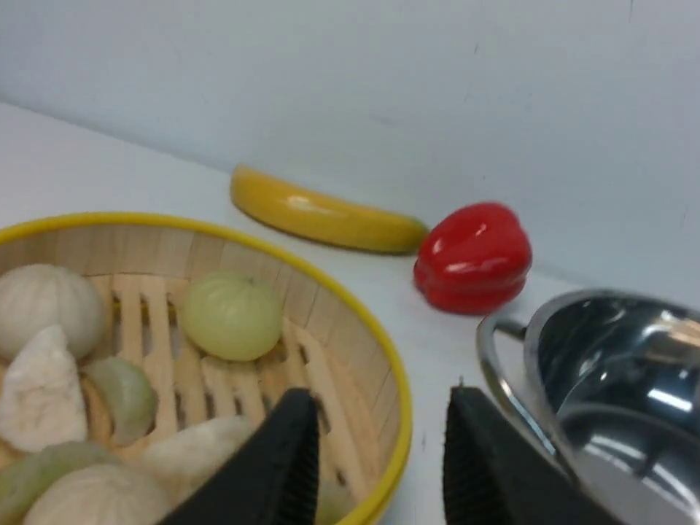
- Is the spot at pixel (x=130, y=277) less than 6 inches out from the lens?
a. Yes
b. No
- b. No
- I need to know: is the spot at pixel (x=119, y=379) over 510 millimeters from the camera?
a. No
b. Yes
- a. No
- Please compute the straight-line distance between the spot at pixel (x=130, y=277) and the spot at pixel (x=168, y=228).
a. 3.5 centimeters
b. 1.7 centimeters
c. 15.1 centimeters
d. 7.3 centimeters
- a. 3.5 centimeters
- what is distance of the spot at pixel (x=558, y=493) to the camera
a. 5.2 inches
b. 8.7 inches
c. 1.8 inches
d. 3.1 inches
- d. 3.1 inches
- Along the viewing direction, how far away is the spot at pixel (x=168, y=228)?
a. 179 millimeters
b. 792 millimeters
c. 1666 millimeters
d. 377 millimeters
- d. 377 millimeters
